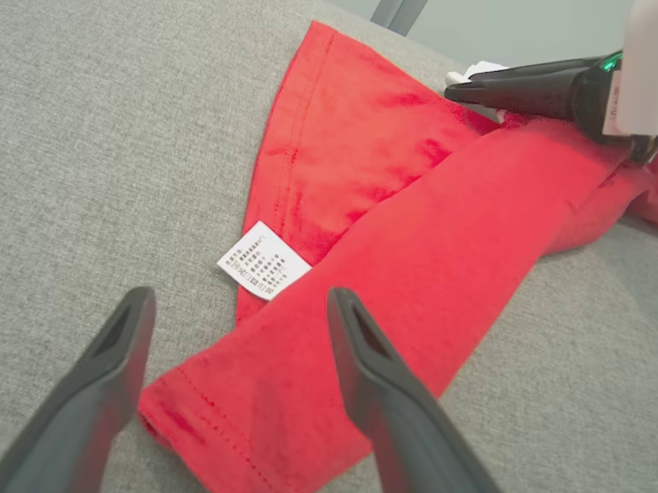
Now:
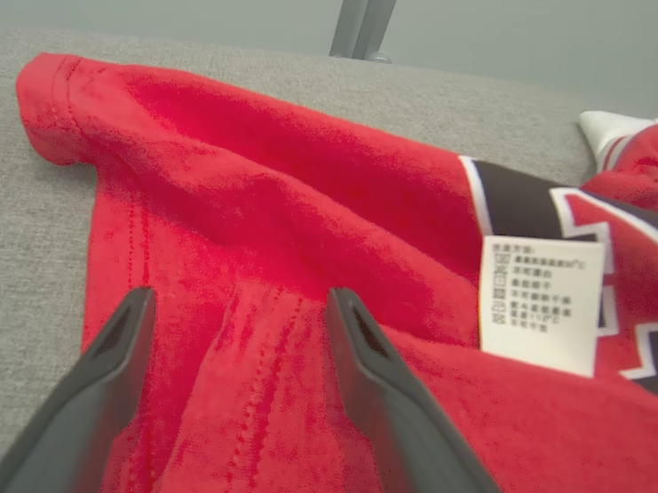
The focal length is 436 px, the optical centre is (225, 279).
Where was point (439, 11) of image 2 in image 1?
[446, 35]
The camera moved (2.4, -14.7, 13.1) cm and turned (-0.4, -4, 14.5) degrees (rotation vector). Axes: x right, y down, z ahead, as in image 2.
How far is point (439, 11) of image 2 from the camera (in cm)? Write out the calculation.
Same point in image 1: (446, 35)
Lens distortion: too large to triangulate
Depth ≈ 52.9 cm
